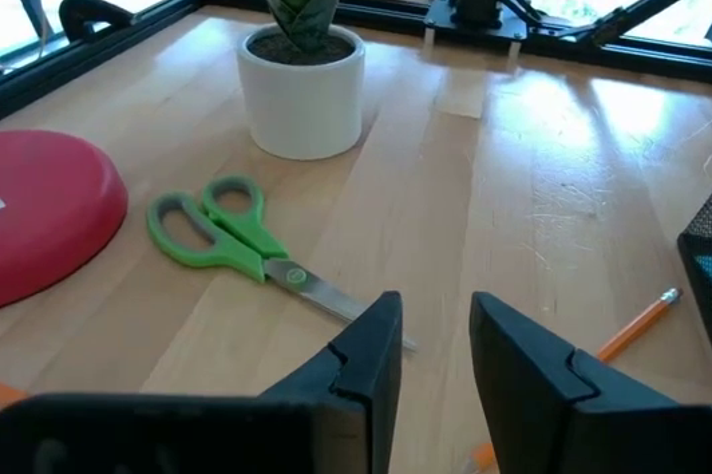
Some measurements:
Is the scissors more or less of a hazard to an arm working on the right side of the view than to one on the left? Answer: less
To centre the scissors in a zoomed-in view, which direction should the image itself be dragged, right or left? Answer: right
